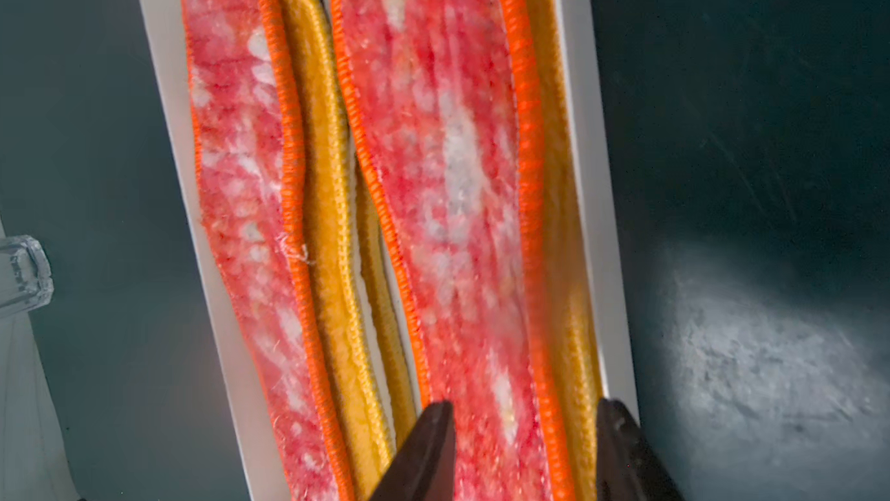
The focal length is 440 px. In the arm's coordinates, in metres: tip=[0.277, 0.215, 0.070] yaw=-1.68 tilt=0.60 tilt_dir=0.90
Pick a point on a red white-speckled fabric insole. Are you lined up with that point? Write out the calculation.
Red white-speckled fabric insole: pixel (416, 4)
Going straight down, the gripper lands at: (578, 371)
Gap right in the image ≈ -0.045 m
Gap up in the image ≈ 0.093 m
Image right, in the arm's axes = (cos(yaw), sin(yaw)) = (cos(-1.68), sin(-1.68)) = (-0.109, -0.994)
Image up, in the arm's axes = (-sin(yaw), cos(yaw)) = (0.994, -0.109)
Move = gap right × image right + gap up × image up = -0.045 × (-0.109, -0.994) + 0.093 × (0.994, -0.109) = (0.097, 0.035) m
Target = tip + move = (0.277, 0.215) + (0.097, 0.035) = (0.374, 0.250) m
Distance to move = √(0.097² + 0.035²) = 0.103 m
Lined up (within 0.02 m)? 0.103 ≥ 0.02, so no
